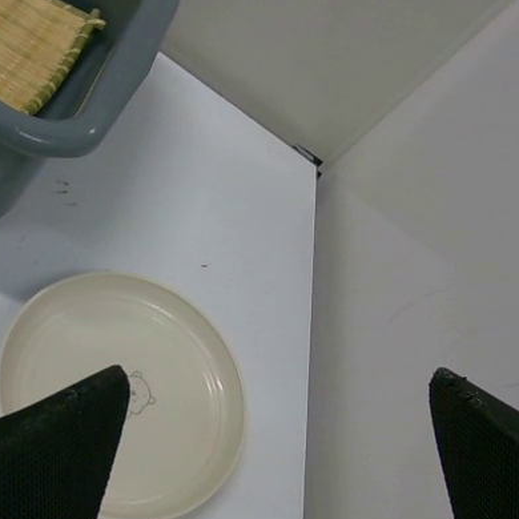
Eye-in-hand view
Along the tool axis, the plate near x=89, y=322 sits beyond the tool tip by 7.1 inches.
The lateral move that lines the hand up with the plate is 6.4 inches left.
